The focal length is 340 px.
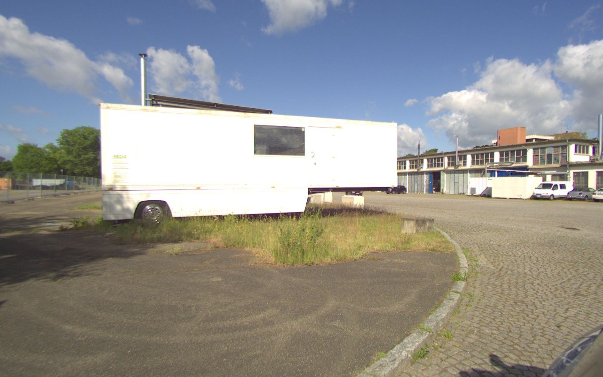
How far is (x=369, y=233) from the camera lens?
9361 millimetres

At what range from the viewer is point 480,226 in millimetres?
12894

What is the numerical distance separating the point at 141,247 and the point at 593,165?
50.4 meters

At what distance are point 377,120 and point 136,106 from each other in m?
8.40

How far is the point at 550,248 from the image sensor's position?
8.29 meters

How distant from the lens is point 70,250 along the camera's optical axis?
716 centimetres

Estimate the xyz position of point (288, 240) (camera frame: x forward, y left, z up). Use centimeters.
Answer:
(657, 26, -98)

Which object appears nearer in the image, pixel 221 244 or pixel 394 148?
pixel 221 244

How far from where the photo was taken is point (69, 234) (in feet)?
31.1

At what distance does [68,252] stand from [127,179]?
325 centimetres

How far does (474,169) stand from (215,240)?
5651 cm

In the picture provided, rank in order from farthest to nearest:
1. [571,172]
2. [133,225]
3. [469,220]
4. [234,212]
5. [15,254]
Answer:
[571,172], [469,220], [234,212], [133,225], [15,254]

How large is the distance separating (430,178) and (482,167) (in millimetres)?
11146

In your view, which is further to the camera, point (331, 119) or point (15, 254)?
point (331, 119)

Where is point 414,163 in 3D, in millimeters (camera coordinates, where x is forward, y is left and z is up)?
(68390, -22869, 4814)

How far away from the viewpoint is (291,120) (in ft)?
38.4

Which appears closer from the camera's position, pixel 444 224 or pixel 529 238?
pixel 529 238

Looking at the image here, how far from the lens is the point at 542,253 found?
771 cm

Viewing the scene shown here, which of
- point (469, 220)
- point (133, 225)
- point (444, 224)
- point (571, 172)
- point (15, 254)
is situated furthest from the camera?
point (571, 172)

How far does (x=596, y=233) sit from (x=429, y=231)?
24.9 ft

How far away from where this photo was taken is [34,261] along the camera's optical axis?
6.21 m

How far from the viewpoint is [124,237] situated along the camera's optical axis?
8.52m

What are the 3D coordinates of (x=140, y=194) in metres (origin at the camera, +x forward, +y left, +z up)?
(10.04, 4.83, -0.16)
